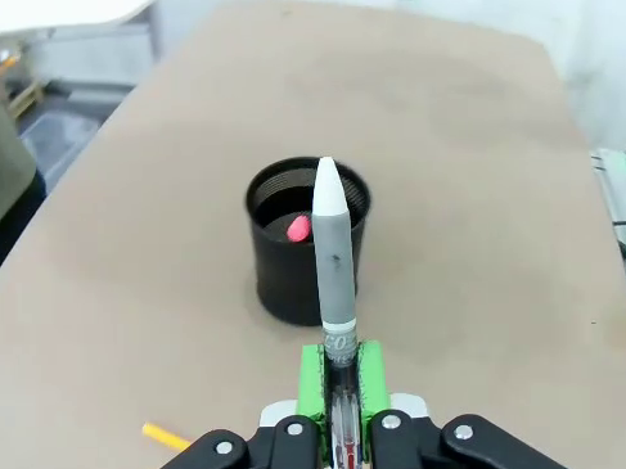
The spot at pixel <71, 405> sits 0.297 m from the camera.
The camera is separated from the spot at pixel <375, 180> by 0.456 m.
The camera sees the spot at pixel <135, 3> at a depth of 0.828 m.
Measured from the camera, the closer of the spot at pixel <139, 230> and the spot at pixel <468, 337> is the spot at pixel <468, 337>.
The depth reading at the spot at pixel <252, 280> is 0.375 m.
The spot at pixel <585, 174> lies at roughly 0.476 m from the camera.
